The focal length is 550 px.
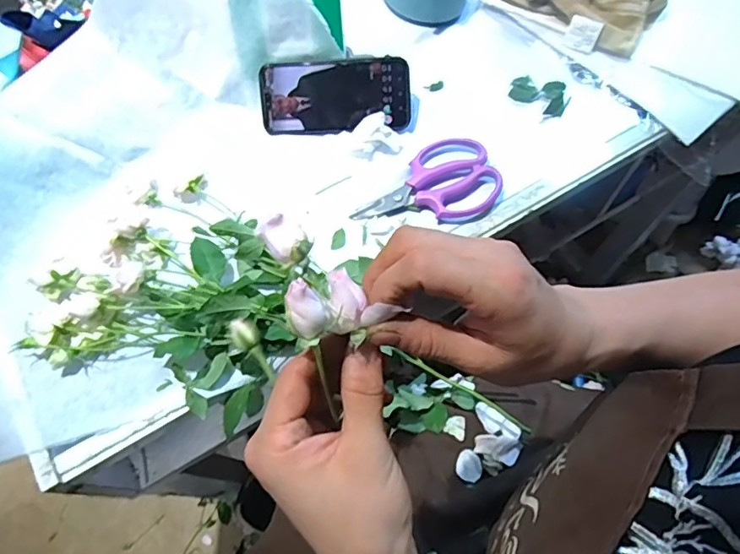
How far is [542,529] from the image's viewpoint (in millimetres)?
282

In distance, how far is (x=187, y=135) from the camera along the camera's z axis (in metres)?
0.61

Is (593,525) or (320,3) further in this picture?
(320,3)

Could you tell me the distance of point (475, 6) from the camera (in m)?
0.67

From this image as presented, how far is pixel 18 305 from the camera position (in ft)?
1.70

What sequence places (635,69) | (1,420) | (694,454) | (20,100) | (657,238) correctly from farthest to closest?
(657,238) > (635,69) > (20,100) > (1,420) > (694,454)

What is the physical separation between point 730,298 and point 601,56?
0.42 metres

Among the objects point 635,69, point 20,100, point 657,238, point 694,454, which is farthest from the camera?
point 657,238

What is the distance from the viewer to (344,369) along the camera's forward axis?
0.26 m

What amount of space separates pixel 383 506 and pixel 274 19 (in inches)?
19.37

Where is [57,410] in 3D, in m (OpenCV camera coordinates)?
(-0.281, 0.120, 0.491)

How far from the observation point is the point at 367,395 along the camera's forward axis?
0.818 ft

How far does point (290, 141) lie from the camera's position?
1.986 ft

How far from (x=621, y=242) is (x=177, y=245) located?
104.9cm

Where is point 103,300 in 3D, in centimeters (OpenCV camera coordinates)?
(-24.1, 2.1, 49.4)

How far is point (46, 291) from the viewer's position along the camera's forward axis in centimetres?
50.5

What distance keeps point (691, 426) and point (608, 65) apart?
1.740 feet

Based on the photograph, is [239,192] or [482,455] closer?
[482,455]

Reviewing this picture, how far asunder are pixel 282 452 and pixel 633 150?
1.713 feet

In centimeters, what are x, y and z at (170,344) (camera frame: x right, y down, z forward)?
(-18.0, 6.1, 49.1)

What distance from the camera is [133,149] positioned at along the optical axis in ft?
1.94

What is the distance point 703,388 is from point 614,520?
2.78 inches
